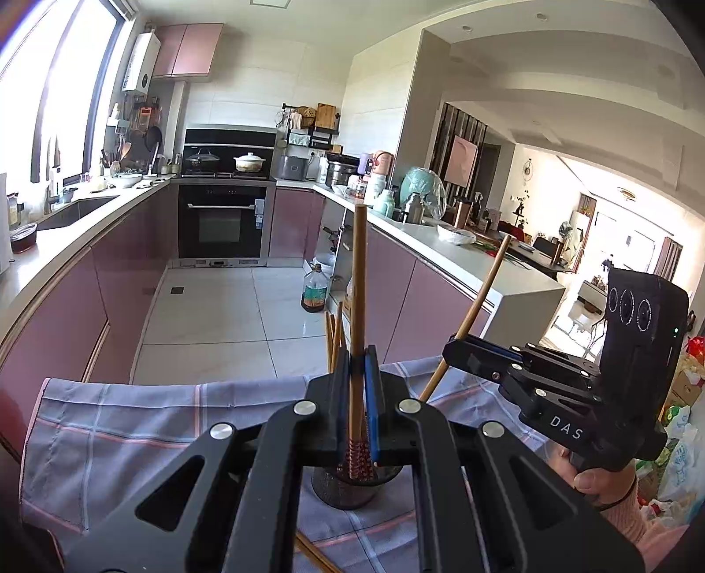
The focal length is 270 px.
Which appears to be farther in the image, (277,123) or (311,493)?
(277,123)

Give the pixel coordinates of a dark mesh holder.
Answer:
(348, 491)

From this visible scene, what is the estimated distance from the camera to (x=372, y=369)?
103 mm

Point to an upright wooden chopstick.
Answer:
(358, 282)

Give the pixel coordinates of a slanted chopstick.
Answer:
(475, 307)

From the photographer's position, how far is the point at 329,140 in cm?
254.5

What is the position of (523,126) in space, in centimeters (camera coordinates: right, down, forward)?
(258.4, -242.0, 302.3)

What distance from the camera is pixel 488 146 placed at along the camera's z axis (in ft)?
11.927

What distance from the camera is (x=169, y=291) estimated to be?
171.6 centimetres

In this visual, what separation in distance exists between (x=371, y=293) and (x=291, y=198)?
1.261 meters

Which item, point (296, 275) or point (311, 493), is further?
point (296, 275)

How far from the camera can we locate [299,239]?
2430 millimetres

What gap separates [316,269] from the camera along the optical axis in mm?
1830

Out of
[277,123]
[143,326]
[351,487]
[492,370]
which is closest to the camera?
[492,370]

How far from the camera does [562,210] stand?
4.155 m

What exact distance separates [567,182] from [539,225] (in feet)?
4.216

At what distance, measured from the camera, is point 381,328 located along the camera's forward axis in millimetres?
1343

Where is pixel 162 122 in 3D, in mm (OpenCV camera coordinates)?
(-1821, -1544, 1735)

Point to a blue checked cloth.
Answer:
(109,423)

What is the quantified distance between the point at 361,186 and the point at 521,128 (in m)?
3.415

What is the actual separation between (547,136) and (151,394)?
4914 mm
